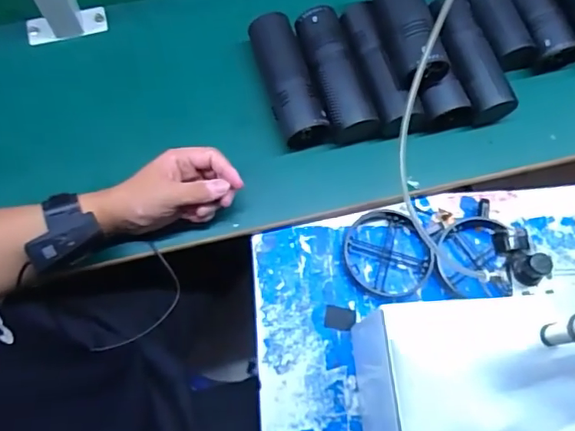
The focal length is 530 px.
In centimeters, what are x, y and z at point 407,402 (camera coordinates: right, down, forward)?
(9.3, 14.5, 42.2)

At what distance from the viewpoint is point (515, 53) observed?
643 mm

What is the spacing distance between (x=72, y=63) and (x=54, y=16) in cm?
6.4

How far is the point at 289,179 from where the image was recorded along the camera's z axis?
2.047ft

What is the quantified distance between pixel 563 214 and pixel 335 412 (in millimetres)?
363

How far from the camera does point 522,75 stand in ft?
2.274

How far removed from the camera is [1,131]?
69.0 cm

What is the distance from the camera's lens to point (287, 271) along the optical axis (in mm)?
602

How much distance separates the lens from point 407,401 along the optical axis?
0.422 m

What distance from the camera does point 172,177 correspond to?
0.545 m

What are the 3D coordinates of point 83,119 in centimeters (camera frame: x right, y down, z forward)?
(-27.9, -13.2, 70.6)

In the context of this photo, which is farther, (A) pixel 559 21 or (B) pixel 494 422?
(A) pixel 559 21

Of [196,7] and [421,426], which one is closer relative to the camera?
[421,426]

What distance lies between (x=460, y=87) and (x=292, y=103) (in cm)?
19.7

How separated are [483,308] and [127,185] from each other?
1.174ft

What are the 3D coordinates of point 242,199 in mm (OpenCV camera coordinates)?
(-52, -19, 613)

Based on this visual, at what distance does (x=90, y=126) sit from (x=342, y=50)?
354 mm

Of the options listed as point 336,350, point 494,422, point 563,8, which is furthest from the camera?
point 563,8

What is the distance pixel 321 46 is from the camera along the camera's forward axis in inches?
24.71

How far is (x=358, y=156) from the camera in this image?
2.085 ft

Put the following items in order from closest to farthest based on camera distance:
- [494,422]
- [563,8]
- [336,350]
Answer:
[494,422] → [336,350] → [563,8]

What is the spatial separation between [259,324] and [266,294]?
0.034m

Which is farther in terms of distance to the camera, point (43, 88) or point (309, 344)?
point (43, 88)
